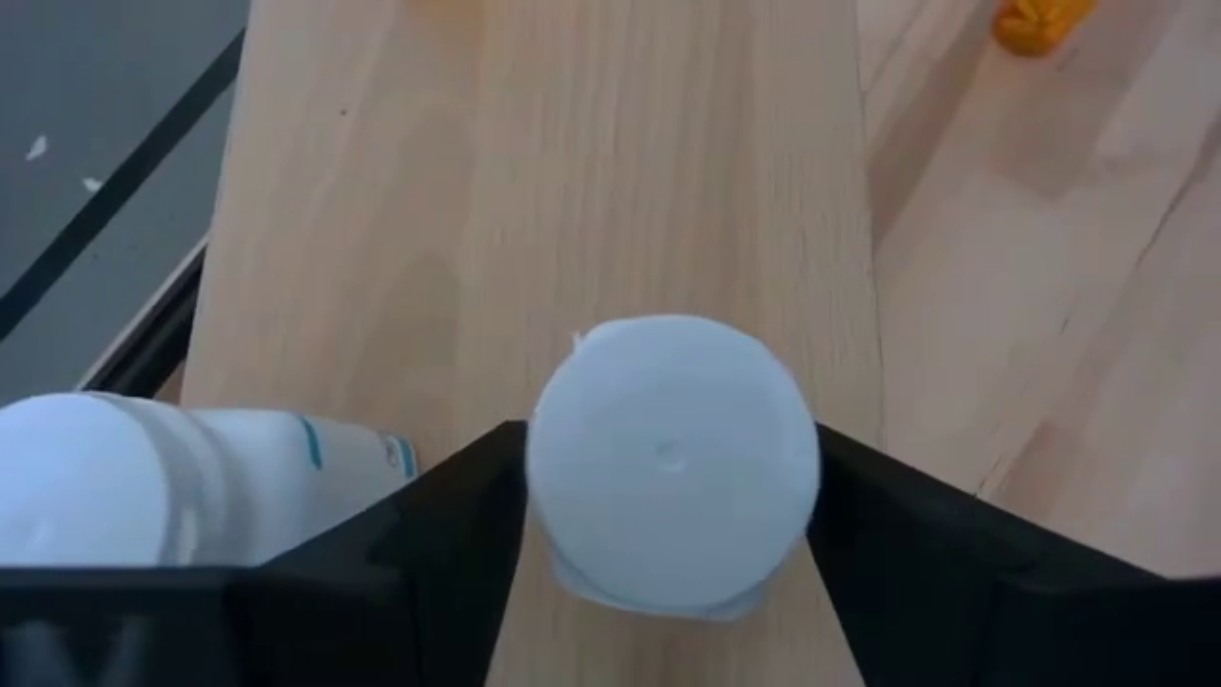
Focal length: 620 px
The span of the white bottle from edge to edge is 0.039 meters.
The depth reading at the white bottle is 0.080 meters.
